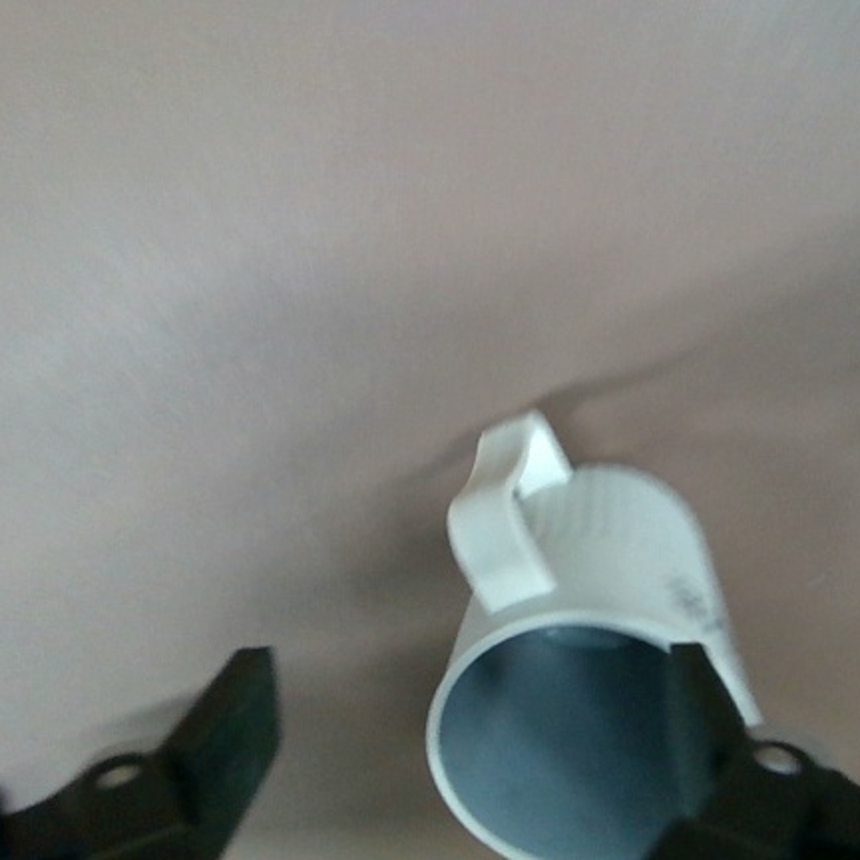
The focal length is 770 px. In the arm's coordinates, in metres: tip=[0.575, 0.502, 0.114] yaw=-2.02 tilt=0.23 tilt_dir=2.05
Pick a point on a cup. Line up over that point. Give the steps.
Cup: pixel (582, 703)
Going straight down, the gripper lands at: (497, 592)
Offset right in the image ≈ 0.019 m
Offset up in the image ≈ -0.056 m
Image right, in the arm's axes = (cos(yaw), sin(yaw)) = (cos(-2.02), sin(-2.02)) = (-0.434, -0.901)
Image up, in the arm's axes = (-sin(yaw), cos(yaw)) = (0.901, -0.434)
Move = offset right × image right + offset up × image up = 0.019 × (-0.434, -0.901) + (-0.056) × (0.901, -0.434) = (-0.059, 0.007) m
Goal = tip + move = (0.575, 0.502) + (-0.059, 0.007) = (0.516, 0.509) m
Distance to move = √((-0.059)² + 0.007²) = 0.059 m
Lined up before the move (within 0.02 m)? 0.059 ≥ 0.02, so no
